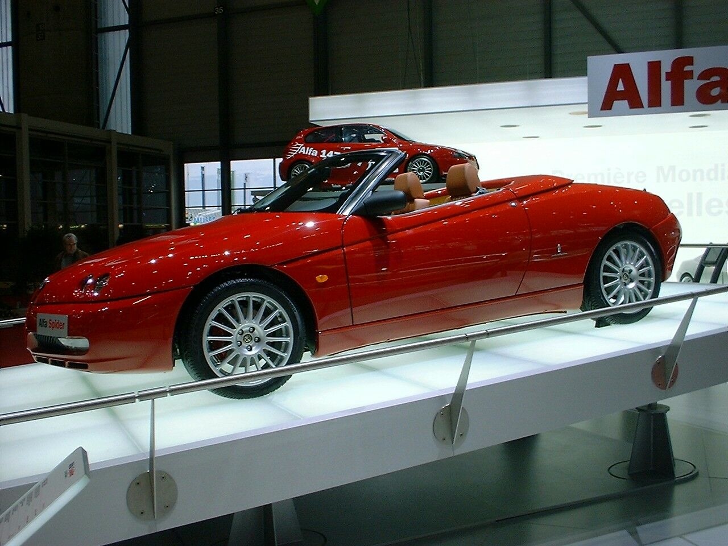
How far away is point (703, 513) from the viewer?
4.93m

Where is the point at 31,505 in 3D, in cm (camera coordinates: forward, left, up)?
(234, 105, -73)

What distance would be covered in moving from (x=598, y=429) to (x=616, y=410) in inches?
130

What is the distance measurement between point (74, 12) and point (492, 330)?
15319 millimetres

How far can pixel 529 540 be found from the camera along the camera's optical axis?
4.75 meters

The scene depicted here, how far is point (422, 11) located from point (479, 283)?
11.9 metres

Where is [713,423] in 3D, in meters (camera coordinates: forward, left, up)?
(6.73, -3.17, -1.36)

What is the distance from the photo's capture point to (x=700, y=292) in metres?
4.05

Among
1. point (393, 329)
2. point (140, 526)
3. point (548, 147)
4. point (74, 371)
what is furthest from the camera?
point (548, 147)

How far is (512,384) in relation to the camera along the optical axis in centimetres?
353

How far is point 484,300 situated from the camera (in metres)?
3.83

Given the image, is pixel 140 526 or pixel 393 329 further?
pixel 393 329

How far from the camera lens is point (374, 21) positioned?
14805 millimetres

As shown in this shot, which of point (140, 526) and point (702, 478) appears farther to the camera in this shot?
point (702, 478)

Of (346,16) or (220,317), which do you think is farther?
(346,16)

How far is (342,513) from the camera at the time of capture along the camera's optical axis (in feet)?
17.6

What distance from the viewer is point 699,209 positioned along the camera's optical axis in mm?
9227

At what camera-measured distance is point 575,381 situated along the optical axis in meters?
3.73

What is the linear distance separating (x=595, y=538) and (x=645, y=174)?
594cm

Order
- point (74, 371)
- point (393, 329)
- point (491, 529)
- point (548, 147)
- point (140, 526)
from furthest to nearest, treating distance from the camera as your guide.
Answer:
point (548, 147) > point (491, 529) > point (74, 371) > point (393, 329) > point (140, 526)

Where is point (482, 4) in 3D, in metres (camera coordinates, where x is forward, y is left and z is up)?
(14.20, -2.27, 5.12)

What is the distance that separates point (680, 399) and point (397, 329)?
507 cm

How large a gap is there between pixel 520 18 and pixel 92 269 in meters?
12.6
